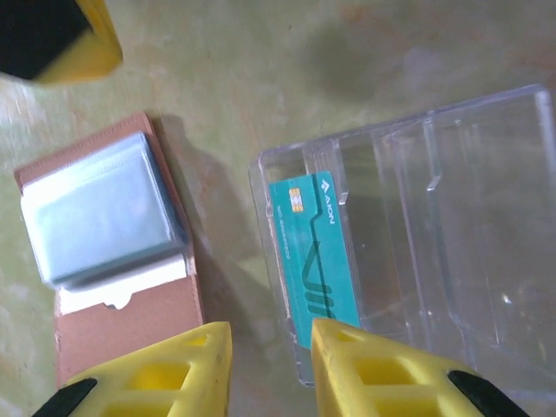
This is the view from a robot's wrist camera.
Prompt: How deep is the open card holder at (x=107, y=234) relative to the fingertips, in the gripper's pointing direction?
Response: Around 11.1 centimetres to go.

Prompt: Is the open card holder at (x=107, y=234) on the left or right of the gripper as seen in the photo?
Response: Left.

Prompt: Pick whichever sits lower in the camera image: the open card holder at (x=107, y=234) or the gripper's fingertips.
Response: The gripper's fingertips are lower in the camera image.

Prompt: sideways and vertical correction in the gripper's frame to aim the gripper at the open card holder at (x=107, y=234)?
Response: It's 9.4 centimetres left and 3.5 centimetres down.

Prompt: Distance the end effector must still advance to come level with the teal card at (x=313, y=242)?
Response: 6.9 centimetres in the pointing direction.

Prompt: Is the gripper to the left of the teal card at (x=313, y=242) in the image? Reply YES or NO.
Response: YES

